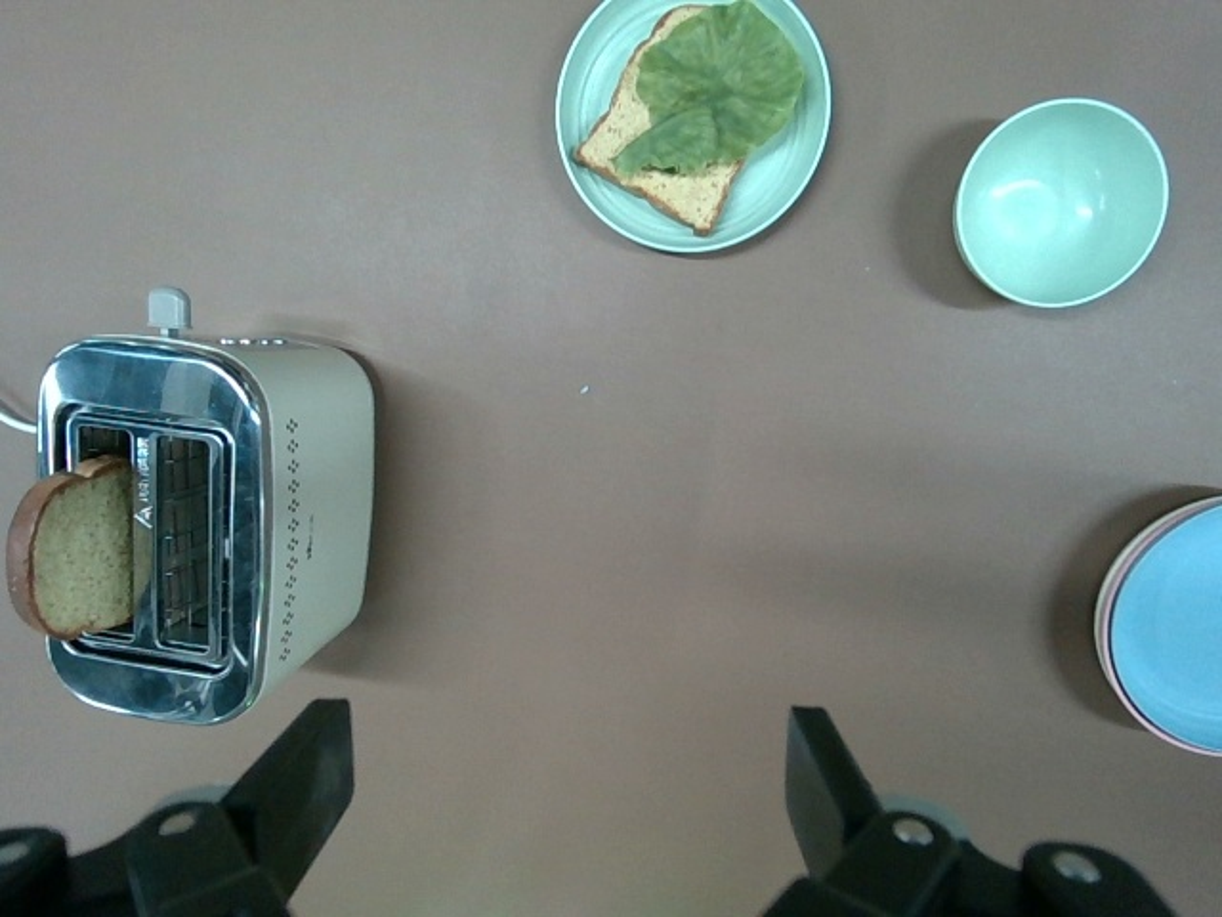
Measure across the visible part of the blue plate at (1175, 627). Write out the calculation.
Actual size ≈ 16.4 cm
Opposite edges: (1158, 520), (1158, 736)
Size in the image = 736 − 520 = 216 px
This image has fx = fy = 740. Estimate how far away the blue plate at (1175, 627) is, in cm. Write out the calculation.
Depth = focal length × actual size / size in the image = 740 × 16.4 / 216 = 56.2 cm
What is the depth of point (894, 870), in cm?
9.6
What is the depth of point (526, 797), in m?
0.657
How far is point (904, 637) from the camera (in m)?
0.602
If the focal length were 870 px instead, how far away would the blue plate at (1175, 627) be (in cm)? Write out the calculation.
Depth = focal length × actual size / size in the image = 870 × 16.4 / 216 = 66.1 cm
